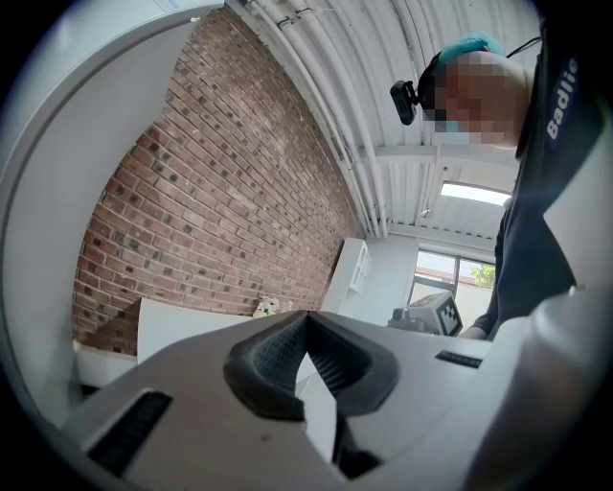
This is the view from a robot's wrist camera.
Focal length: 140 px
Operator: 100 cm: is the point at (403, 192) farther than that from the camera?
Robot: yes
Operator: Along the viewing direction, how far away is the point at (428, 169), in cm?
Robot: The camera is 131.2 cm from the point at (428, 169).
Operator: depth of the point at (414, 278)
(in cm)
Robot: Roughly 232.8 cm from the viewpoint.
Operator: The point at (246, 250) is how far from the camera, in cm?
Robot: 80.3 cm.
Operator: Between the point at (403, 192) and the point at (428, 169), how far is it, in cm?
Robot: ~57.5 cm
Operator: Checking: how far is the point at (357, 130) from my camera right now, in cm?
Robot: 119.4 cm from the camera.
